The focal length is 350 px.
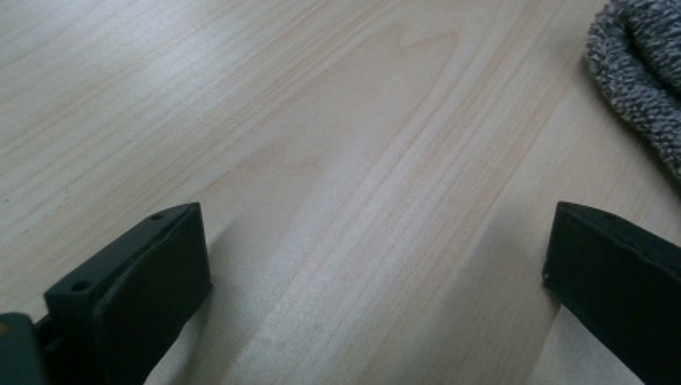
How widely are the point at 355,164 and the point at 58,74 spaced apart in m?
0.119

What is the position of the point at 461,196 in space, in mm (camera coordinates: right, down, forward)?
(38, 1, 110)

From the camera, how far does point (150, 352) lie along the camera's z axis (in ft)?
0.212

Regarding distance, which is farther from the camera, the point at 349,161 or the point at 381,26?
the point at 381,26

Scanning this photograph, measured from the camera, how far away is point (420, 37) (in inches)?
5.57

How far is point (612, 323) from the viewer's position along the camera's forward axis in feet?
0.224

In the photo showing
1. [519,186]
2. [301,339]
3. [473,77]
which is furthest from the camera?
[473,77]

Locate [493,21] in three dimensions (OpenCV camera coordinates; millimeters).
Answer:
(65, -72, 146)

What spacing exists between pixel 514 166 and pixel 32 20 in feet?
0.653

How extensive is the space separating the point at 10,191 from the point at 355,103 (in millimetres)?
116

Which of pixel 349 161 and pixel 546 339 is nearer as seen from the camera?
pixel 546 339

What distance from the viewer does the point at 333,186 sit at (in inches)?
4.37

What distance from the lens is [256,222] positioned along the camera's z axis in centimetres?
10.5

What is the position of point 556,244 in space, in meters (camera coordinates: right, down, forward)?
(0.051, 0.012, 0.083)

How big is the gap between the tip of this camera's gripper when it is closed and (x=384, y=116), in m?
0.036

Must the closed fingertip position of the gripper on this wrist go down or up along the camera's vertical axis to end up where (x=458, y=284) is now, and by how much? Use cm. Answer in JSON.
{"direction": "down", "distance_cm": 1.8}

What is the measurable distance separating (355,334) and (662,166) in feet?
0.380

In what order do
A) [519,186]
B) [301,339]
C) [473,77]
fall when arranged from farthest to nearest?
[473,77], [519,186], [301,339]

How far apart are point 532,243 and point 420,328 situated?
43 millimetres

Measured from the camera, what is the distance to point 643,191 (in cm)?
11.1

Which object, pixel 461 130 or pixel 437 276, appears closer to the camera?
pixel 437 276

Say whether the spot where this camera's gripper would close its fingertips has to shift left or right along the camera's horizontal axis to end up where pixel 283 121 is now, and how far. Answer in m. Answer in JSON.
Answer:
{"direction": "left", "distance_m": 0.030}

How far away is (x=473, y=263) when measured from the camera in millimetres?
100

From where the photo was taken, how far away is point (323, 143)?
118 millimetres

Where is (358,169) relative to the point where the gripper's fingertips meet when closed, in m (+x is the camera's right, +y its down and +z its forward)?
(-0.004, -0.015, 0.000)

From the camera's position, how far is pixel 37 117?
0.401 ft

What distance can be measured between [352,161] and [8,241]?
106 mm
